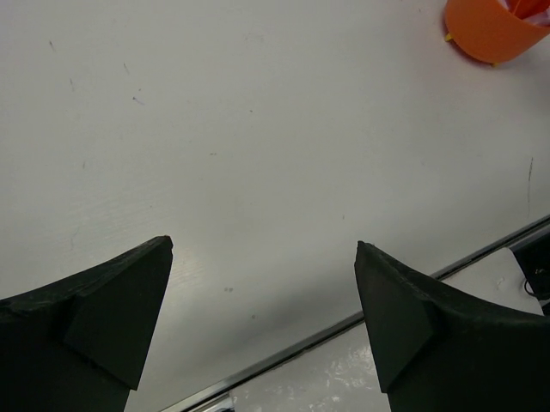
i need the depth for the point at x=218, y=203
about 39.0 cm
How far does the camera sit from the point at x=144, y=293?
about 12.1 cm
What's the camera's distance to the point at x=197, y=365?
about 34.5 cm
